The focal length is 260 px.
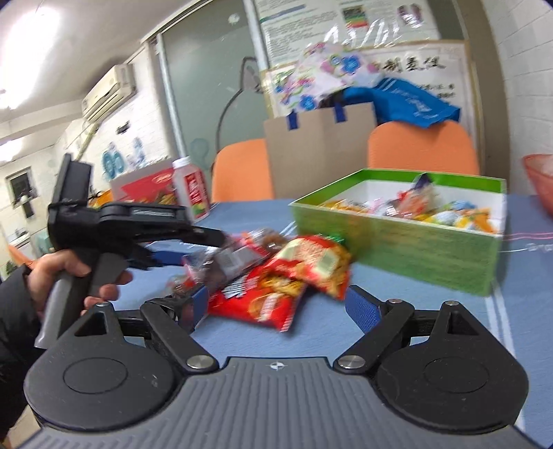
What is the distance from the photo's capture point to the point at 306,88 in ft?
2.701

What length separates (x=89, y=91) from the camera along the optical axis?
1.513m

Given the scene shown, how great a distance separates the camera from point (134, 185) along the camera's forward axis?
0.492 metres

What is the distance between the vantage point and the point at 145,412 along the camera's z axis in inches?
1.36

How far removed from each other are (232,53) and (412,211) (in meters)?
1.230

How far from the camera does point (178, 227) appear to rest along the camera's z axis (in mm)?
204

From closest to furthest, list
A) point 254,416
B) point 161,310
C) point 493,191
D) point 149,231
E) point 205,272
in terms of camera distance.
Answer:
point 254,416 → point 161,310 → point 149,231 → point 205,272 → point 493,191

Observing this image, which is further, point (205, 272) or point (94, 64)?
point (94, 64)

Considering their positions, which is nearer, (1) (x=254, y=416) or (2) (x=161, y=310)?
(1) (x=254, y=416)

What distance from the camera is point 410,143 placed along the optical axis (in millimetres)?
633

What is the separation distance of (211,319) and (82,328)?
8.00 inches

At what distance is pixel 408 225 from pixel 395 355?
0.193 meters

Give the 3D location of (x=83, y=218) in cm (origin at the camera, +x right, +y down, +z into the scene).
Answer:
(-16.3, -0.5, 16.5)

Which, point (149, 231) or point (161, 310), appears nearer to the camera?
point (161, 310)

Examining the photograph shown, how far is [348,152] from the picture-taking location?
2.646 feet

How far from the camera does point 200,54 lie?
3.682ft

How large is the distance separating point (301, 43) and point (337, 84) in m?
0.333

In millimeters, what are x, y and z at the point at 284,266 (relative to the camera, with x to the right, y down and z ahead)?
(4, 42, 255)

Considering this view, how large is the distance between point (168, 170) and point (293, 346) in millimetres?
515

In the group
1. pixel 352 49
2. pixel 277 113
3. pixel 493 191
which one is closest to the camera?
pixel 493 191

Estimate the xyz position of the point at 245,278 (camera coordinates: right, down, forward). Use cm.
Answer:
(-3.8, 5.8, 26.9)

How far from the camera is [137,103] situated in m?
1.456

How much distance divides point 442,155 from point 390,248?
52.6 centimetres
